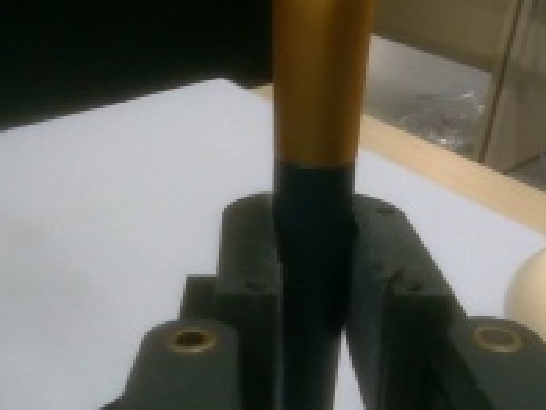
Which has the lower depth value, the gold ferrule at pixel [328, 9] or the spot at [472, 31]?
Should be the gold ferrule at pixel [328, 9].
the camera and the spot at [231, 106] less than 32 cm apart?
No.
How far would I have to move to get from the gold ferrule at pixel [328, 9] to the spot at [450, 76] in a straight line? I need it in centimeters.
Around 239.5 cm, point to point.
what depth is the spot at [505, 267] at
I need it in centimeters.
Estimated at 39.9 cm.
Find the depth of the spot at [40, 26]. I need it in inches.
The spot at [40, 26] sits about 32.9 in away.
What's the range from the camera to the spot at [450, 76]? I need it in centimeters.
It's roughly 232.5 cm from the lens.
